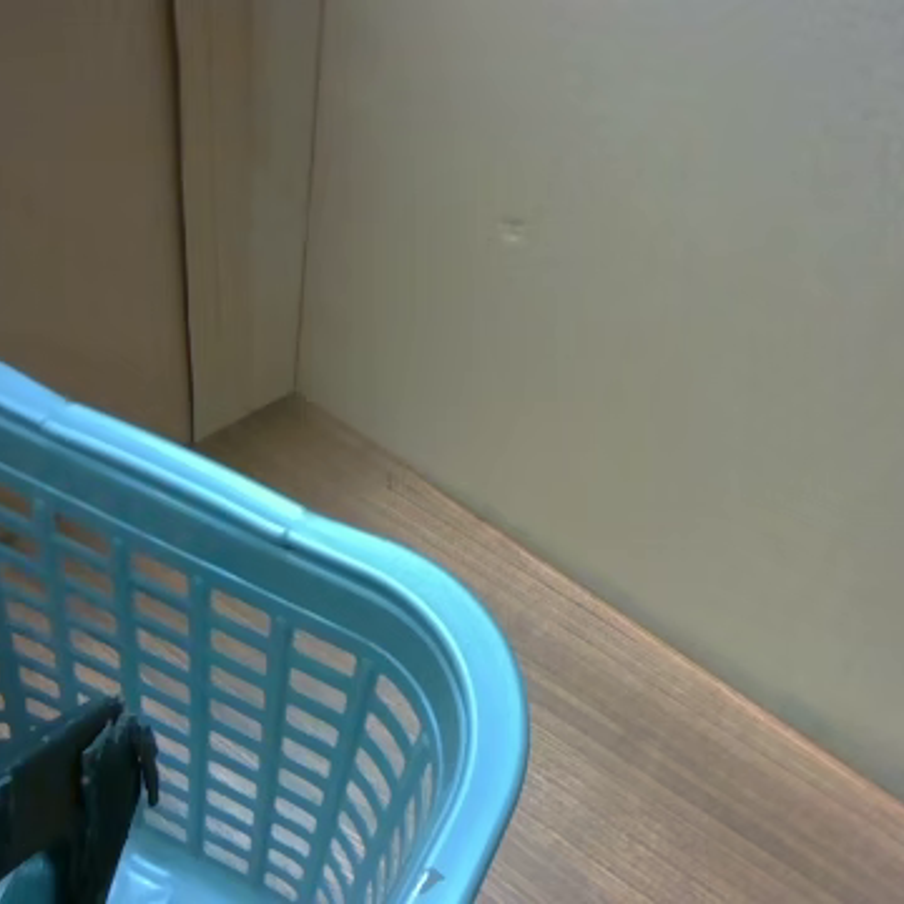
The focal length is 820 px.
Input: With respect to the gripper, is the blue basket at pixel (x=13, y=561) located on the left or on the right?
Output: left
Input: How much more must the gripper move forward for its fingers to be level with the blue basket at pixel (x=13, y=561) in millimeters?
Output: 205 millimeters
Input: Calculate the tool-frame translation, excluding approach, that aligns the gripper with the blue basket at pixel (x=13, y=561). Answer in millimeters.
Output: left by 217 millimeters, down by 111 millimeters
